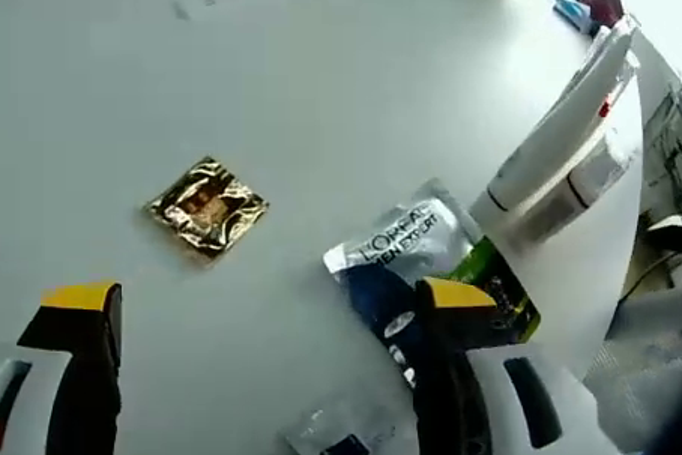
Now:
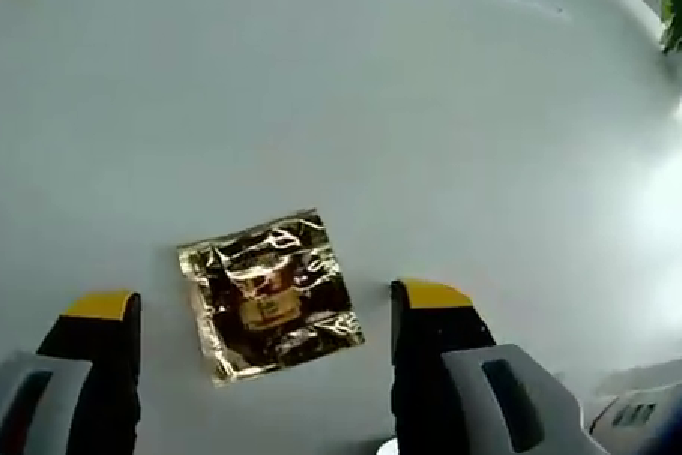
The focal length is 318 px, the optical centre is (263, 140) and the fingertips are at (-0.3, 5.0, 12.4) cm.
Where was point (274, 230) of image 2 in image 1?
[192, 173]
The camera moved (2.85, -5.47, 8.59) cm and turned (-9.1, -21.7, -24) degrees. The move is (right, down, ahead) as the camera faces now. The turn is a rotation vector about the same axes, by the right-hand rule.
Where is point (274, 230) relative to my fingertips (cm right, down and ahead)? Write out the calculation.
Match in image 1: (192, 173)
Lens distortion: small
With the camera's turn undone = (192, 173) rotated by (9.1, 21.7, 24) degrees = (314, 117)
Shift in y = 117 - 230 = -113 px
Pixels from centre = 117 - 140 = -23 px
Depth = (focal length * move down - pixels from centre * move ahead) / shift = (318 * (-5.47) - (-23) * 8.59) / (-113) = (-1739.46 - (-197.57)) / (-113) = -1541.89 / (-113) = 13.6 cm
Right of the camera ~ 0.5 cm
Down from the camera ~ 4.0 cm
Offset = (right, down, depth) - fingertips = (0.5, 4.0, 13.6) - (-0.3, 5.0, 12.4) = (0.8, -1.0, 1.2) cm
Between the fingers? maybe
